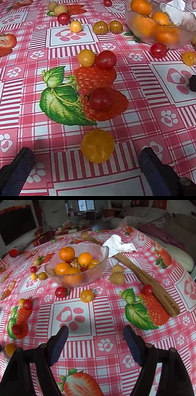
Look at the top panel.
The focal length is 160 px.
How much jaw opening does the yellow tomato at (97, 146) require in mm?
24
